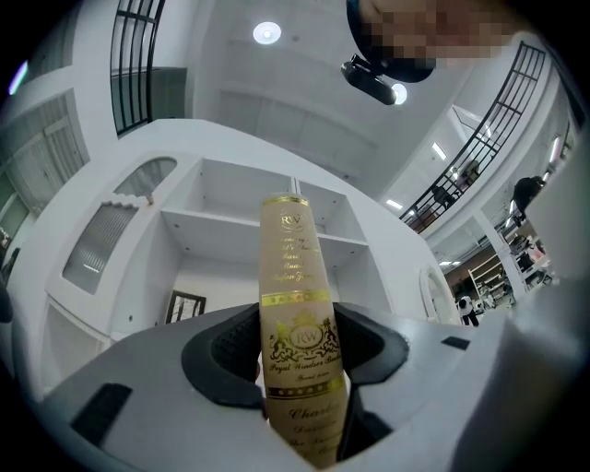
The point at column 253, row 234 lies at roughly 39.3cm from the camera.
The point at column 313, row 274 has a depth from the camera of 10.0cm.
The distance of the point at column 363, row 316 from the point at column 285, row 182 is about 60.7cm.
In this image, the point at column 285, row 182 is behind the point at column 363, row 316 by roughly 52.6cm.
